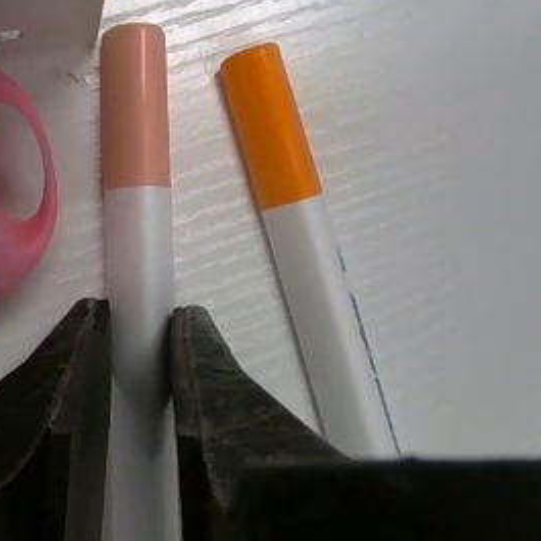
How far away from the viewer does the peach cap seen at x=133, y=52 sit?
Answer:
14.8 cm.
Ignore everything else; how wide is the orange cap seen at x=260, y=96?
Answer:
1.2 cm.
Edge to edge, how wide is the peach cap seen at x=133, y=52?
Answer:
1.2 cm.
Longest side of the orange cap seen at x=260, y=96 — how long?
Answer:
3.0 cm.
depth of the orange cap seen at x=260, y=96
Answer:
15.2 cm.
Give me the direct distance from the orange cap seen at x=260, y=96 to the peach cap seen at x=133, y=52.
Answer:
2.5 cm.
